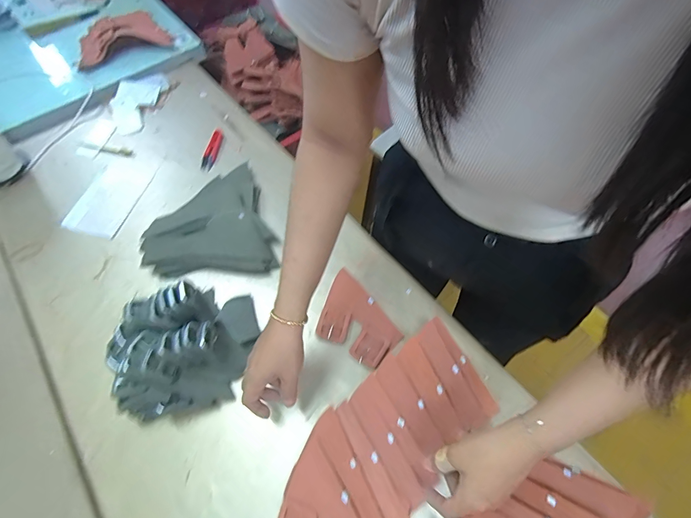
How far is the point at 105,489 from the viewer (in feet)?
1.55

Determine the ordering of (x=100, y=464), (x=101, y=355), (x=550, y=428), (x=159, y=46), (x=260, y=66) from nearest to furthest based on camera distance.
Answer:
1. (x=550, y=428)
2. (x=100, y=464)
3. (x=101, y=355)
4. (x=159, y=46)
5. (x=260, y=66)

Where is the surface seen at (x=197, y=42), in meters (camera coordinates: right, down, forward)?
(-0.367, -0.538, 0.914)

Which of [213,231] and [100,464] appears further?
[213,231]

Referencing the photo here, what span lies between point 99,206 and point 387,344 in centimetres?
59.5

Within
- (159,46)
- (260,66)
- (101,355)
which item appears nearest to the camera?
(101,355)

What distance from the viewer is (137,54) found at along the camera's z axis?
87.8 centimetres

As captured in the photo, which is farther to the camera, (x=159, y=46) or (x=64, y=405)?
(x=159, y=46)

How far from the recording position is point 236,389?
0.53 metres

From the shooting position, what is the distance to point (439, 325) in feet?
1.78

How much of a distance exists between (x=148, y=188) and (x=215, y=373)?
0.40 meters

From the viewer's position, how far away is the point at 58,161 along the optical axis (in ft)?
2.46

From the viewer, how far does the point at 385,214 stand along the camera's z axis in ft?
1.69

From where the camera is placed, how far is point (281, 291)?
1.388 feet

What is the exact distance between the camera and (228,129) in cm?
77.6

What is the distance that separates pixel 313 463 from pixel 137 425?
0.821 ft

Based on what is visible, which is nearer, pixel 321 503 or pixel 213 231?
pixel 321 503

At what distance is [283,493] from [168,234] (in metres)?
0.43

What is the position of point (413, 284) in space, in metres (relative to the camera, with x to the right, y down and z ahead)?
(0.108, 0.040, 0.582)

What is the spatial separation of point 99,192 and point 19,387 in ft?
1.18

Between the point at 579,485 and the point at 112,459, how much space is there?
1.924 feet

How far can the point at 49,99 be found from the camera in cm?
82.2

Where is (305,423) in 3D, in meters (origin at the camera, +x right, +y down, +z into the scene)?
(-0.054, 0.225, 0.502)
